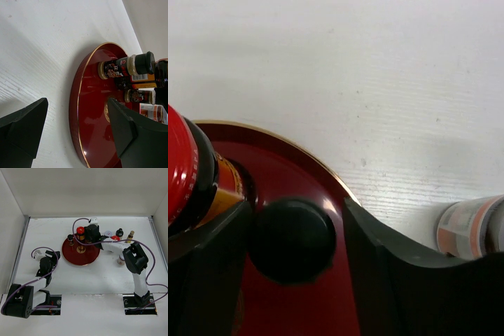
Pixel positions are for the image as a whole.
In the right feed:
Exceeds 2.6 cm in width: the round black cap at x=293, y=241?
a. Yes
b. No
a.
